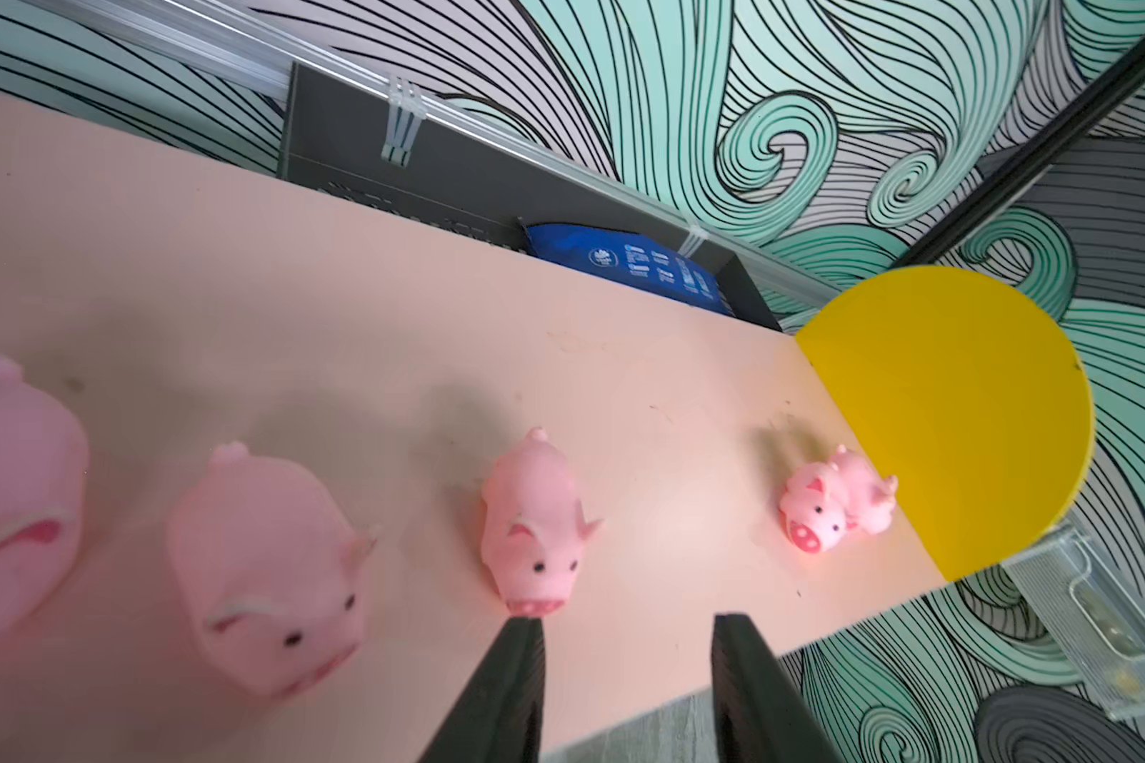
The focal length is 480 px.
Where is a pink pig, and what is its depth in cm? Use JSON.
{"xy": [267, 549], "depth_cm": 9.5}
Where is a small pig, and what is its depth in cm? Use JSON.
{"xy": [538, 532], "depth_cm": 13.2}
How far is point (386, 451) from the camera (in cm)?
15.0
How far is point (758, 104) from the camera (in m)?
0.430
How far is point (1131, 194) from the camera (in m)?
0.524
